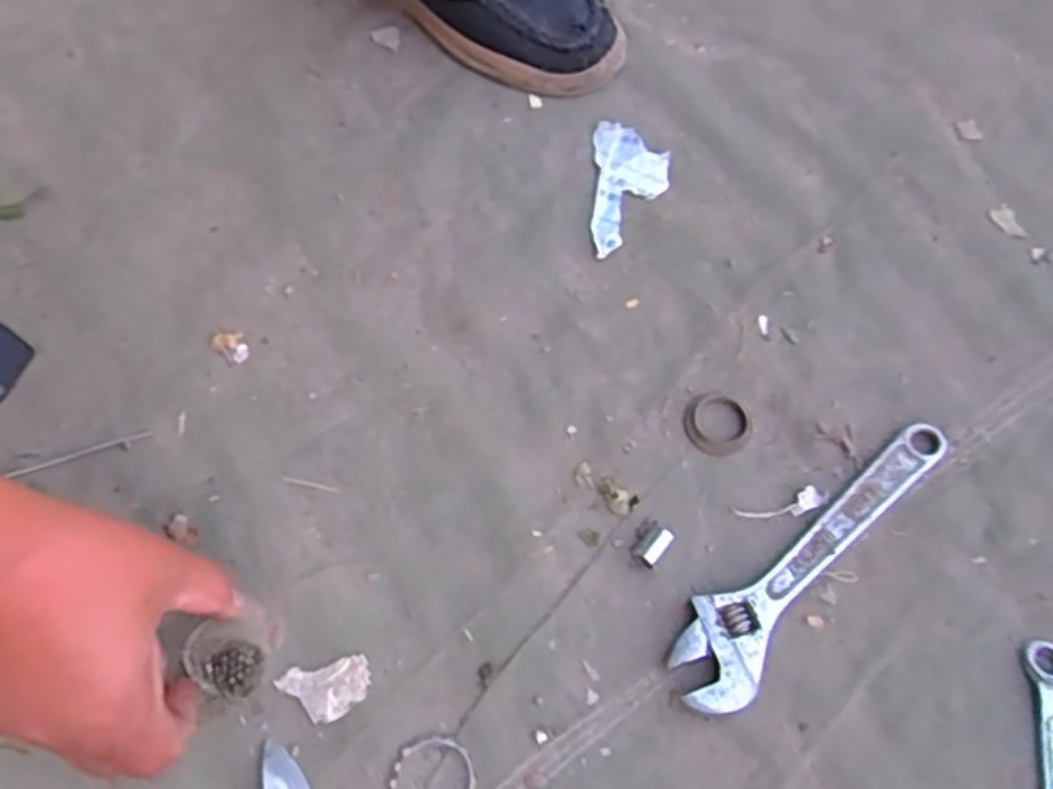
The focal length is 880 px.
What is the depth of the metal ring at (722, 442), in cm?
47.2
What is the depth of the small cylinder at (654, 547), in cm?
44.3
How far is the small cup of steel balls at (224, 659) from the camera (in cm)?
40.9
